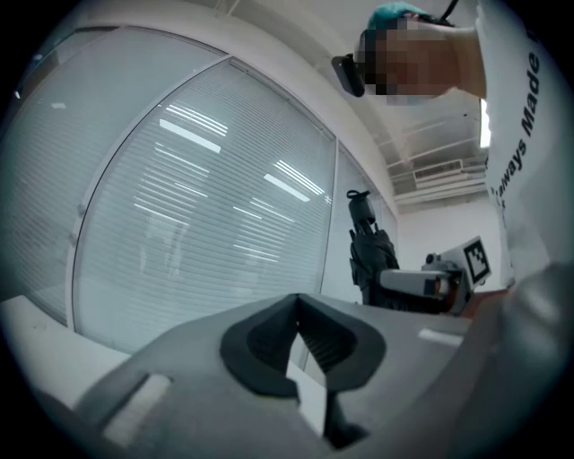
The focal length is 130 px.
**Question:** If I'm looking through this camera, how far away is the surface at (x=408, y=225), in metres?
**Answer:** 2.602

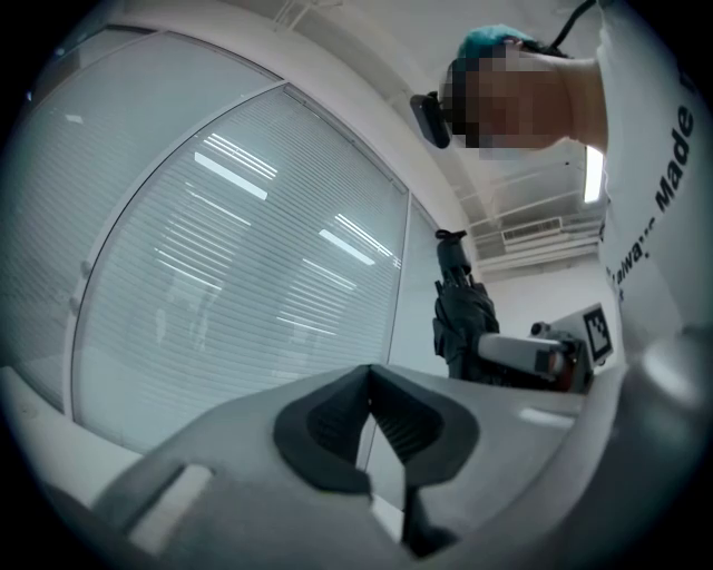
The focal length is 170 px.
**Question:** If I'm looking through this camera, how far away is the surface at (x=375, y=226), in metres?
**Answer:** 1.092

